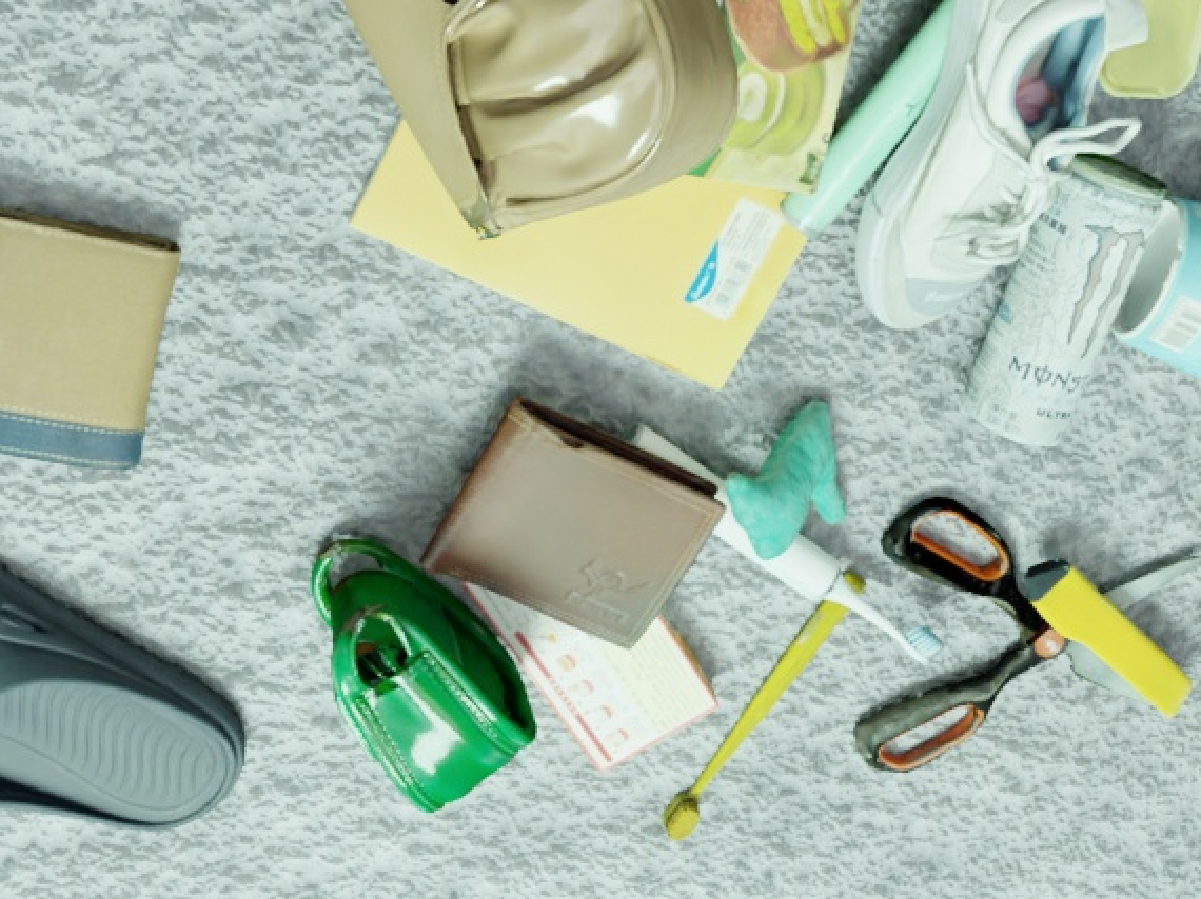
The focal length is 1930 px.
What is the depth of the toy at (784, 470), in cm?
100.1
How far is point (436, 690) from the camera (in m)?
0.923
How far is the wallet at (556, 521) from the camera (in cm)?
97.0
